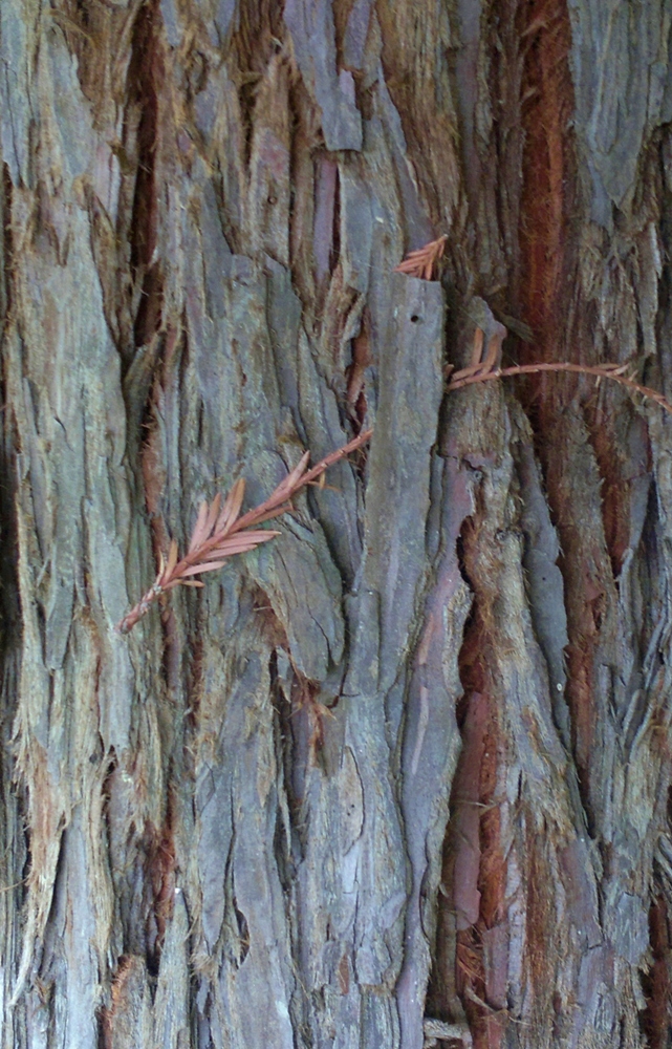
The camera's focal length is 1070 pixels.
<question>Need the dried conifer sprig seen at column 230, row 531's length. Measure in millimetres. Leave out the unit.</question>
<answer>90</answer>
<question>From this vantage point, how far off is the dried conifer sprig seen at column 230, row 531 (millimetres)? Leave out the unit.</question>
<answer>299</answer>
